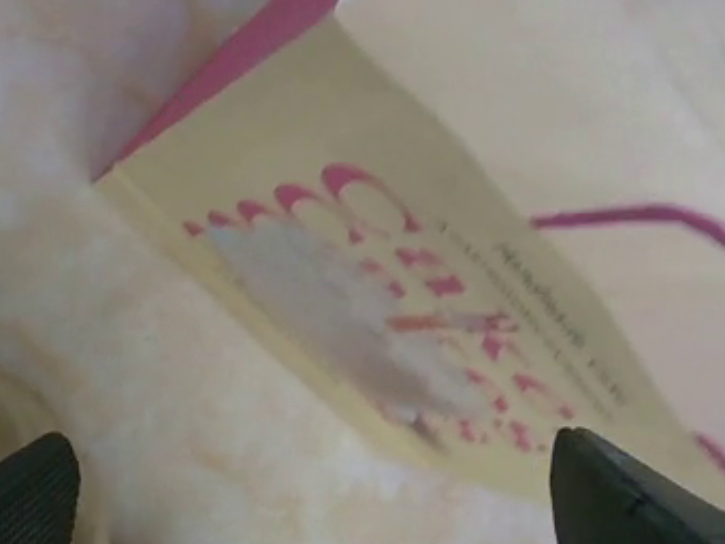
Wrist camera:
**how far away is point column 647, row 359 from the camera in this shot
(Unit: centimetres) Use a full sentence.**
The photo places point column 647, row 359 at a depth of 23.3cm.

**Tell me how far into the scene point column 391, row 532 sits, measured from the camera. (Unit: centimetres) Use a full sentence.**
Measured from the camera, point column 391, row 532 is 49.8cm away.

**Let me know the depth of point column 312, row 338. (Unit: centimetres) Use a full sentence.**
The distance from the camera to point column 312, row 338 is 39.5cm.

**I'd like the distance from the camera to point column 65, row 382. (Unit: centimetres) Use a full sentence.**
The estimated depth of point column 65, row 382 from the camera is 42.3cm.

**Point column 312, row 338 is how far from point column 45, row 355 (centimetres)? Use a full sentence.**
Going straight from point column 45, row 355 to point column 312, row 338 covers 12.9cm.

**How far is point column 231, row 180 from me, looking through this camera (centimetres)? Use a full sentence.**
The camera sees point column 231, row 180 at a depth of 31.0cm.

**How far is point column 248, row 468 from me, looking through this camera (centimetres)? Use a full sentence.**
The photo places point column 248, row 468 at a depth of 46.2cm.

**In this photo, does point column 45, row 355 lie less than 96cm from the point the shot was taken from?**
yes

